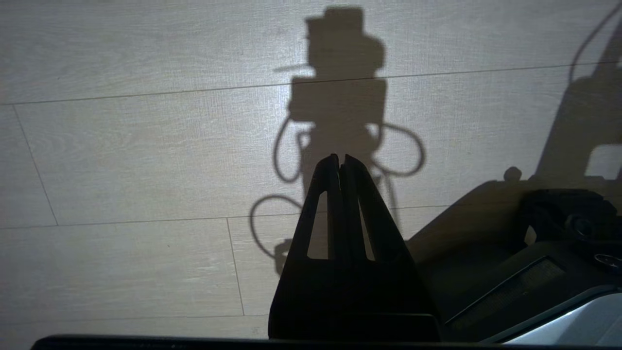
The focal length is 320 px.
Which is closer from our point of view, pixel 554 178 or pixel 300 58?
pixel 300 58

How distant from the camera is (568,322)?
256 millimetres

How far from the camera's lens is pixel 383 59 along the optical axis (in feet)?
1.389

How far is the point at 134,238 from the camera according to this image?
523 mm

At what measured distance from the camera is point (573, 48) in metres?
0.413

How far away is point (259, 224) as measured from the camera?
0.508 metres

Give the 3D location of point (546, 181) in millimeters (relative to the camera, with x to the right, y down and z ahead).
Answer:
(352, 3, 473)

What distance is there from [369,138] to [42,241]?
57.3 centimetres

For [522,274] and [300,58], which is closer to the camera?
[522,274]

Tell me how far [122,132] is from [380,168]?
0.387m

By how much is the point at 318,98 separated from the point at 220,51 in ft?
0.479

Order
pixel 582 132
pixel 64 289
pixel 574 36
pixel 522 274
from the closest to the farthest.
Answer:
pixel 522 274
pixel 574 36
pixel 582 132
pixel 64 289

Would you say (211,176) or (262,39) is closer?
(262,39)

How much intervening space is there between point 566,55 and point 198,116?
50.7cm

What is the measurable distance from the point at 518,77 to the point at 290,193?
0.357 m

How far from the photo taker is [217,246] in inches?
20.60

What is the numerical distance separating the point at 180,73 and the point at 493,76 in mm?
429

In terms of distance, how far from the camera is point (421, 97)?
43.9 centimetres

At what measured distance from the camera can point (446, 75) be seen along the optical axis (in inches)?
16.85

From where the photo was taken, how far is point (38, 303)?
1.896 ft

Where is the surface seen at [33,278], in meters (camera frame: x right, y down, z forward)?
(-0.499, 0.178, 0.560)

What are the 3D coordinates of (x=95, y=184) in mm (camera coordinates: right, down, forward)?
(-343, 8, 494)

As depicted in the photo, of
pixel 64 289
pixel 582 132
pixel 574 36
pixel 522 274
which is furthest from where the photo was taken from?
pixel 64 289
